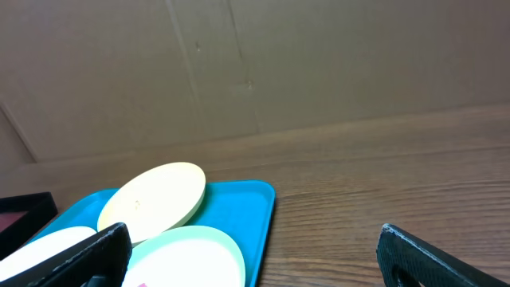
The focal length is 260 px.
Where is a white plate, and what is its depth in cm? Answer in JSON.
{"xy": [154, 203], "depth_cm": 46.0}
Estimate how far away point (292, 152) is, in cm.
52.5
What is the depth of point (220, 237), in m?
0.328
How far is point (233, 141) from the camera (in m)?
0.648
